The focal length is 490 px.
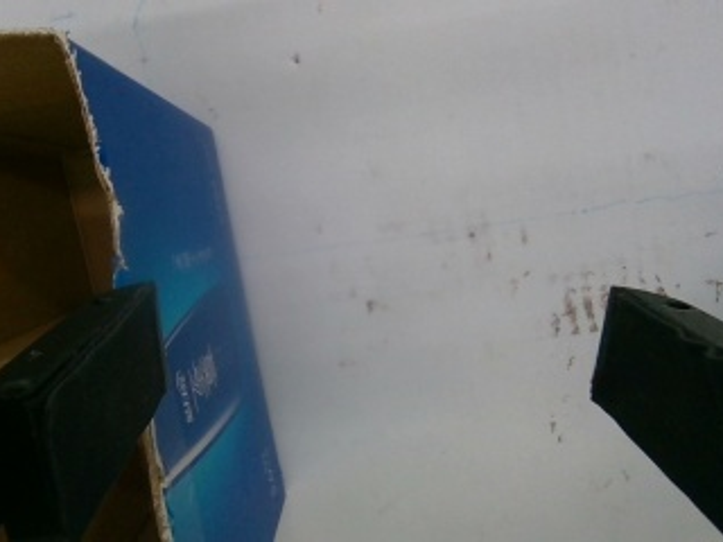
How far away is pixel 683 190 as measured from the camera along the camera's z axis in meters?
0.308

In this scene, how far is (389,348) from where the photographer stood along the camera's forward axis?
12.52 inches

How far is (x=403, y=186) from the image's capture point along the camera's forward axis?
0.304m

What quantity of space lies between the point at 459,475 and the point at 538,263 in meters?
0.150

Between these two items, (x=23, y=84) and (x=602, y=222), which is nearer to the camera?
(x=23, y=84)

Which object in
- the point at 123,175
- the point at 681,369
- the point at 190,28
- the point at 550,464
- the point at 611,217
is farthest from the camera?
the point at 550,464

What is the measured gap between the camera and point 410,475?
0.331 m

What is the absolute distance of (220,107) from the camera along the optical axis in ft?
0.965

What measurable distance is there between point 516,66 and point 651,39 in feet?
0.258

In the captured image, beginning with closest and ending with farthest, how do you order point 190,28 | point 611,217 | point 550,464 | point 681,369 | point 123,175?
point 681,369 < point 123,175 < point 190,28 < point 611,217 < point 550,464

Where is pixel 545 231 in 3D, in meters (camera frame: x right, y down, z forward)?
(0.113, -0.024, 0.310)

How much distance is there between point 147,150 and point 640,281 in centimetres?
29.2

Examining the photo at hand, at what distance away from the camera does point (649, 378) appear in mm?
80

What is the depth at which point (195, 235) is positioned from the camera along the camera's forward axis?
22.5cm

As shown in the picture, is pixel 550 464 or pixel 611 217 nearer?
pixel 611 217

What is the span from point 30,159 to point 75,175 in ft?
0.112

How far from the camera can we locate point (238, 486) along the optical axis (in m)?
0.233

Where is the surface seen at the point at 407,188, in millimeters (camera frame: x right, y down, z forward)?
(28, -51, 304)

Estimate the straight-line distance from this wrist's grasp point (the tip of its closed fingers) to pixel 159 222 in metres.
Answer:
0.108

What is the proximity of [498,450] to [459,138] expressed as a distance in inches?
8.00

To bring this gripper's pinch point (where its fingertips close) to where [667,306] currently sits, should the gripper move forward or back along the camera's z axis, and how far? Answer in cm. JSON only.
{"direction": "back", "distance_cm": 3.3}

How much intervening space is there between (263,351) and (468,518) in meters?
0.181

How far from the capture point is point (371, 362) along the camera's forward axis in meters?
0.319

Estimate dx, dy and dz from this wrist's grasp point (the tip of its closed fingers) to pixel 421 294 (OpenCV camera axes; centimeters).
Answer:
(3.5, 0.7, 19.9)

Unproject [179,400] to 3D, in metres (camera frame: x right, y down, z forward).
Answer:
(-0.068, 0.048, 0.177)

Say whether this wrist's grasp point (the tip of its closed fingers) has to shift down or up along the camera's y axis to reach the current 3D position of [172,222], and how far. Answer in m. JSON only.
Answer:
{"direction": "up", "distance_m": 0.028}
